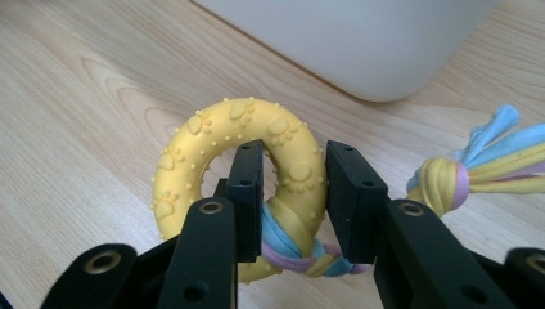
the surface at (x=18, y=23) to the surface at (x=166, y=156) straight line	242 millimeters
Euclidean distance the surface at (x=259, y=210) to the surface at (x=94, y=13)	247 millimeters
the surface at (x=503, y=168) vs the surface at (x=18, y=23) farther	the surface at (x=18, y=23)
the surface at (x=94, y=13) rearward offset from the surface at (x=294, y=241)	141 millimeters
